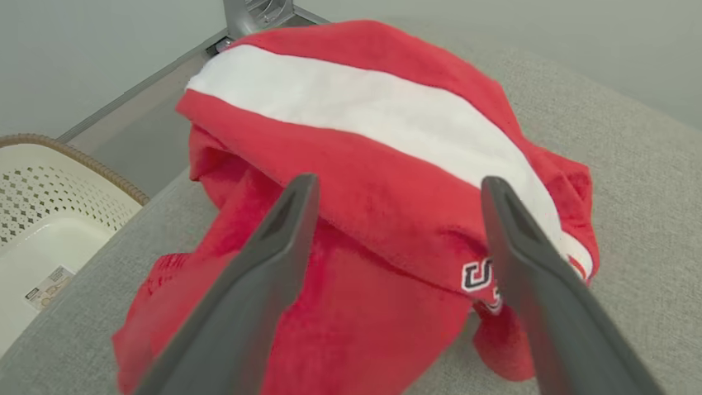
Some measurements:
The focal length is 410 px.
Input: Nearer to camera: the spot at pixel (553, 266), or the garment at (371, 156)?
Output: The spot at pixel (553, 266)
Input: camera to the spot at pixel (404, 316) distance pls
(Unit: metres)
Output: 0.128 m
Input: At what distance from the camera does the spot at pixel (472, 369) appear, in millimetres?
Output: 209 mm
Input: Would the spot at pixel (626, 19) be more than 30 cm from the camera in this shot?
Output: Yes
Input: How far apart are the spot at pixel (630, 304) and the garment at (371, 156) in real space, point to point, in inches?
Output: 8.0 in
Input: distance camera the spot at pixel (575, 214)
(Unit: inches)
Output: 8.2 in
